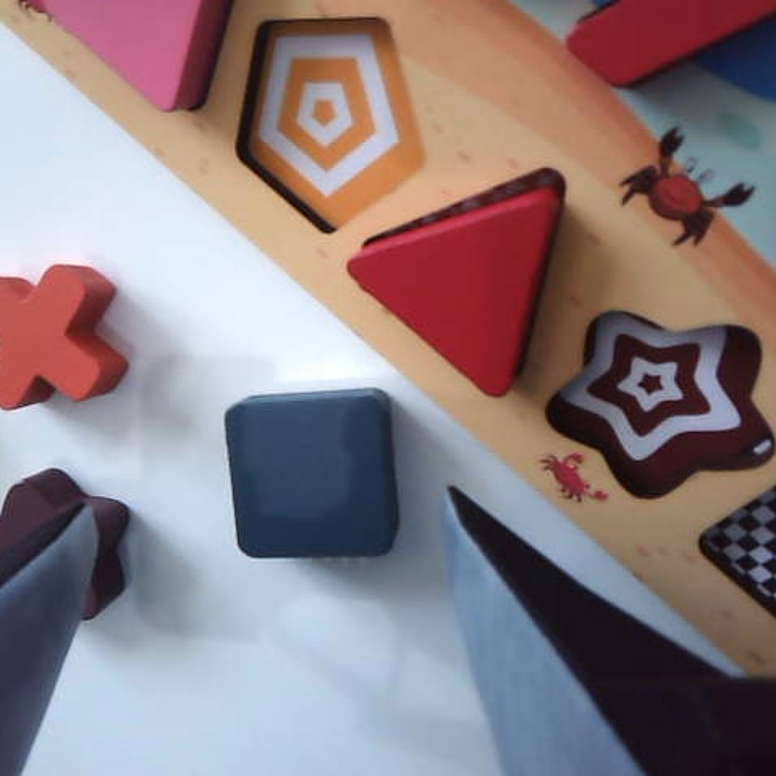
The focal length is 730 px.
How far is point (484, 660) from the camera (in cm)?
10.0
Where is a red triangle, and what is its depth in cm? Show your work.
Location: (469, 274)
Endpoints: (419, 336), (557, 173)
Size in the image = sqrt((557 - 419)**2 + (336 - 173)**2) = 214 px
Physical size ~ 3.5 cm
Distance from the camera = focal length * physical size / size in the image = 730 * 3.5 / 214 = 11.9 cm
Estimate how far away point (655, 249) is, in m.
0.12
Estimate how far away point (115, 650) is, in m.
0.17
